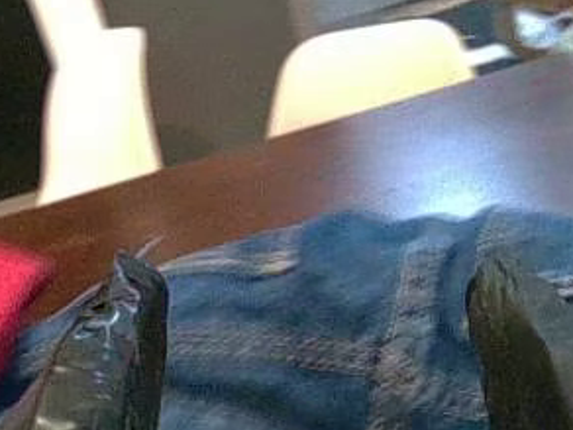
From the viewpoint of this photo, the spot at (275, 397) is 27.6 centimeters away.
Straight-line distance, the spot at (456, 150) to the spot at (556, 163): 8.2 centimeters.
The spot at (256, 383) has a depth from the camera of 27.7 centimeters.
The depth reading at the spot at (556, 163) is 56.8 centimeters.
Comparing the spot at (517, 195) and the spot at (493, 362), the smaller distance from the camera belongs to the spot at (493, 362).
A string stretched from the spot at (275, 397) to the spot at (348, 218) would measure 8.1 centimeters.
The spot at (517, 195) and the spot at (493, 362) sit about 46.6 centimeters from each other.
